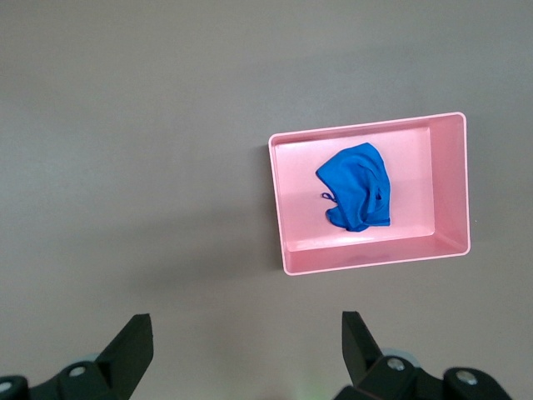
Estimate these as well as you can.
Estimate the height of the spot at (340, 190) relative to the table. It's 1.6 cm up.
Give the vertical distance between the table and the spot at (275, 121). Its height is 0.0 cm.
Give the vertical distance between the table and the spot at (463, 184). It's 8.7 cm up.
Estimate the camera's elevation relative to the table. It's 62.5 cm up.
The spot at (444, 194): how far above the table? It's 3.4 cm up.
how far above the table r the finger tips I'd estimate 47.3 cm.
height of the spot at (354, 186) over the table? It's 2.1 cm up.
